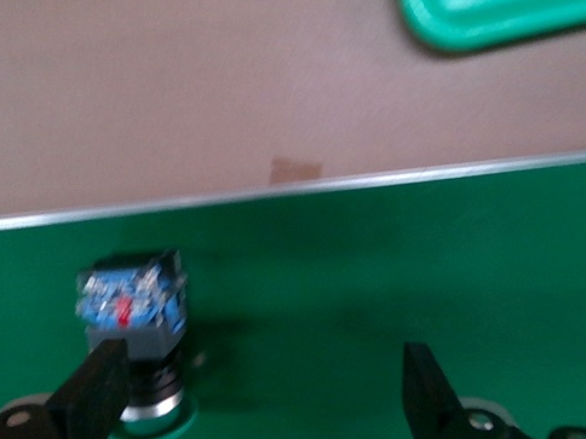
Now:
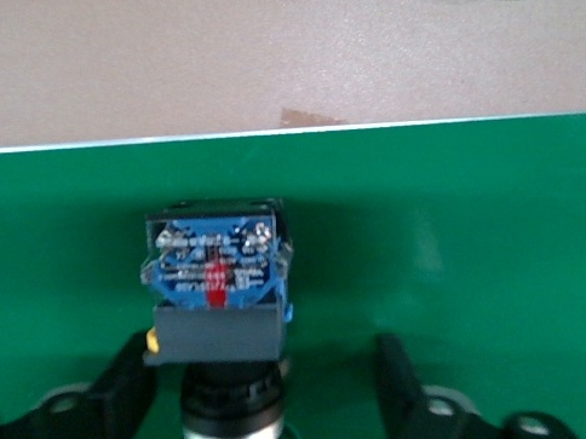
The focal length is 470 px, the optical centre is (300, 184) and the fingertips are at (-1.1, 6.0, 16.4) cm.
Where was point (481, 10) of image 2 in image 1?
[422, 72]
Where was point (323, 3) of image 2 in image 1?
[299, 73]
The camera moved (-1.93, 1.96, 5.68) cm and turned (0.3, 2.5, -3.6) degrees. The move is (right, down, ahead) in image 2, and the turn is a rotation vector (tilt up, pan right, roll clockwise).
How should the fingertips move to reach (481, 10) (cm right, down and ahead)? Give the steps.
Same point in image 1: (422, 72)
Lens distortion: small
Without the rotation = (422, 72) rotated by (-0.3, -2.5, 3.6) degrees = (407, 83)
Parallax in x = 407 - 481 = -74 px
Pixels from centre = 407 - 300 = 107 px
Depth = (focal length * move right - pixels from centre * move ahead) / parallax = (470 * (-1.93) - 107 * 5.68) / (-74) = (-907.1 - 607.76) / (-74) = -1514.86 / (-74) = 20.5 cm
Right of the camera = (x - centre x) * depth / focal length = (481 - 300) * 20.5 / 470 = 7.9 cm
Down from the camera = (y - centre y) * depth / focal length = (10 - 184) * 20.5 / 470 = -7.6 cm
Offset = (right, down, depth) - fingertips = (7.9, -7.6, 20.5) - (-1.1, 6.0, 16.4) = (9.0, -13.6, 4.1) cm
Between the fingers? no
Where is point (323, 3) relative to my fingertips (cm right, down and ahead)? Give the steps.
Same point in image 1: (299, 73)
Lens distortion: small
Without the rotation = (299, 73) rotated by (-0.3, -2.5, 3.6) degrees = (285, 75)
Parallax in y = 75 - 3 = 72 px
Pixels from centre = 75 - 184 = -109 px
Depth = (focal length * move down - pixels from centre * move ahead) / parallax = (470 * 1.96 - (-109) * 5.68) / 72 = (921.2 - (-619.12)) / 72 = 1540.32 / 72 = 21.4 cm
Right of the camera = (x - centre x) * depth / focal length = (323 - 300) * 21.4 / 470 = 1.0 cm
Down from the camera = (y - centre y) * depth / focal length = (3 - 184) * 21.4 / 470 = -8.2 cm
Offset = (right, down, depth) - fingertips = (1.0, -8.2, 21.4) - (-1.1, 6.0, 16.4) = (2.1, -14.2, 5.0) cm
Between the fingers? no
